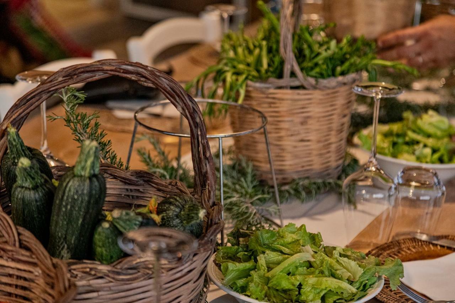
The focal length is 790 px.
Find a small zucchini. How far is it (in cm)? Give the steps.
Pixel: (78, 206)
Edges: (65, 258), (93, 141)
Span in the image = sqrt((93 - 65)^2 + (258 - 141)^2) = 120 px
True span ≈ 12.5 cm
Depth = focal length * true span / span in the image = 790 * 12.5 / 120 = 82.3 cm
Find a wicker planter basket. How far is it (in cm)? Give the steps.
Pixel: (298, 132)
Edges: (235, 146), (349, 119)
Span in the image = sqrt((349 - 235)^2 + (146 - 119)^2) = 117 px
True span ≈ 18.5 cm
Depth = focal length * true span / span in the image = 790 * 18.5 / 117 = 124.9 cm
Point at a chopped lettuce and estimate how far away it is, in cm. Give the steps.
Pixel: (300, 267)
Edges: (215, 259), (402, 277)
Span in the image = sqrt((402 - 215)^2 + (277 - 259)^2) = 188 px
True span ≈ 22.0 cm
Depth = focal length * true span / span in the image = 790 * 22.0 / 188 = 92.4 cm
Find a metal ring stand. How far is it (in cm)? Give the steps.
Pixel: (211, 135)
Edges: (134, 112), (274, 169)
Span in the image = sqrt((274 - 134)^2 + (169 - 112)^2) = 151 px
True span ≈ 20.4 cm
Depth = focal length * true span / span in the image = 790 * 20.4 / 151 = 106.7 cm
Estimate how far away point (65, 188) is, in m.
0.82
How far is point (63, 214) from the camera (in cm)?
82.9
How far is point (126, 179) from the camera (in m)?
0.94
